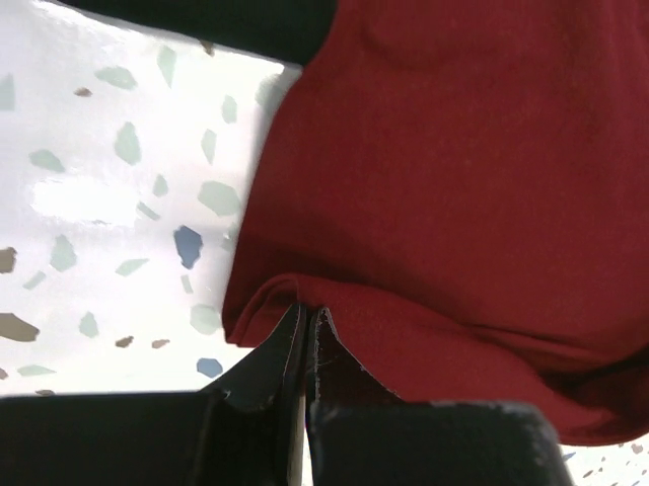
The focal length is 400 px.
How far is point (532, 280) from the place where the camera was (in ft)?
0.88

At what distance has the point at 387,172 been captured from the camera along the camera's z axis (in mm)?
208

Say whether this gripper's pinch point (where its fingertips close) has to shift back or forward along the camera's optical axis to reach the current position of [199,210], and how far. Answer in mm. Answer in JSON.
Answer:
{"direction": "forward", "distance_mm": 35}

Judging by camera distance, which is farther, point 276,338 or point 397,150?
point 397,150

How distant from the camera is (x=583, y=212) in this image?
0.26m

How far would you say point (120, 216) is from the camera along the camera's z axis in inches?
6.82

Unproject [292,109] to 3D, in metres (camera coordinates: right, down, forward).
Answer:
(-0.018, -0.062, 0.179)

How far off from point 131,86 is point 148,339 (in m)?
0.12

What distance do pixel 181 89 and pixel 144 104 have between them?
0.63 inches

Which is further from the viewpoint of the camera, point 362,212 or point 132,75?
point 362,212

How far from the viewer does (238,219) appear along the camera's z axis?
191 millimetres

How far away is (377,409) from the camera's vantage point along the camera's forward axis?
0.108 feet

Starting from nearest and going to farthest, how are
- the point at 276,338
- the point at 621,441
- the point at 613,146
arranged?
the point at 276,338
the point at 613,146
the point at 621,441

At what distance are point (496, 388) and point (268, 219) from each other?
18.7 cm

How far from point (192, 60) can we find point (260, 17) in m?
0.03

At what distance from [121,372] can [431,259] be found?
0.595 feet

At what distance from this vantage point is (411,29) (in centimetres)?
17.6

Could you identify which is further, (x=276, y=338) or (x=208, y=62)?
(x=208, y=62)

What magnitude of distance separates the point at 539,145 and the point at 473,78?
0.06 meters

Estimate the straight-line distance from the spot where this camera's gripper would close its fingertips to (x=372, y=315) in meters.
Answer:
0.07

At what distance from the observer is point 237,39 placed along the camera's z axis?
6.03 inches

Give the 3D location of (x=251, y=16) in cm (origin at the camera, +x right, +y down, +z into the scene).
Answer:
(-3.0, -8.7, 14.7)

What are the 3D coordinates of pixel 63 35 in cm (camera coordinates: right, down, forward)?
(-9.8, -7.7, 14.3)

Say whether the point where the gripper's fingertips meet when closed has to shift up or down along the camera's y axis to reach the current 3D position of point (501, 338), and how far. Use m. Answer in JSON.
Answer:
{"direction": "down", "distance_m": 0.040}

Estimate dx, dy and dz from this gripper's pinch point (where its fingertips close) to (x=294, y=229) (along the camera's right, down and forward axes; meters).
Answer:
(-0.010, -0.033, 0.054)

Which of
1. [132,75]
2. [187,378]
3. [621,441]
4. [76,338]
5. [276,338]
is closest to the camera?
[276,338]

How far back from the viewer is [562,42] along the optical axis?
0.20 meters
